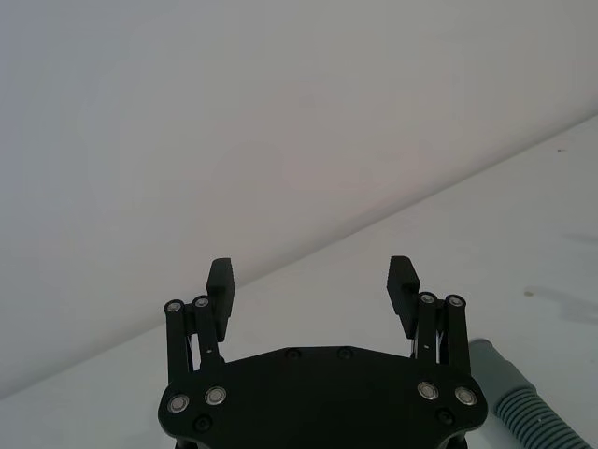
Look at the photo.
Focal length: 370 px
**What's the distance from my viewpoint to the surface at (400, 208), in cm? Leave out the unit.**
44.0

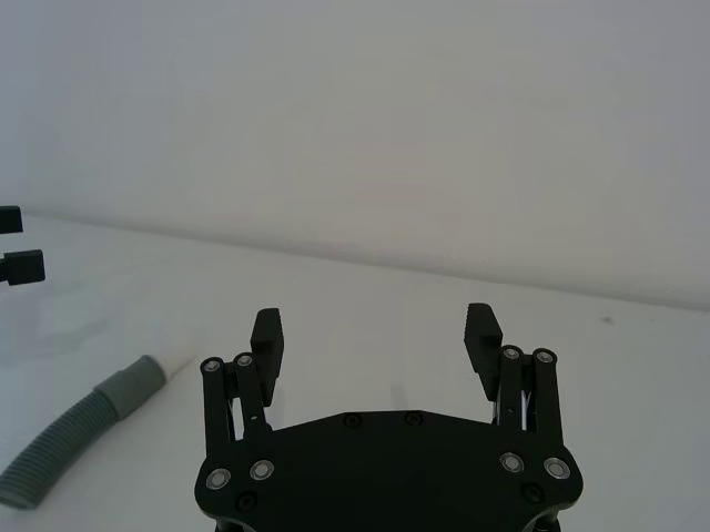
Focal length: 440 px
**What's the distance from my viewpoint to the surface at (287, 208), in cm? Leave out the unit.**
43.6

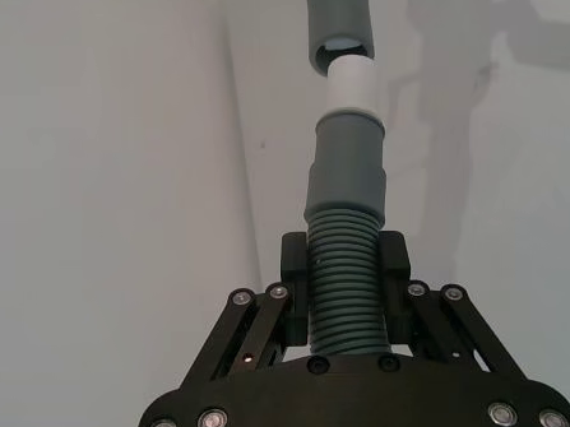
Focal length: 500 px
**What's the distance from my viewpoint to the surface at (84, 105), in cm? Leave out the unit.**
49.9

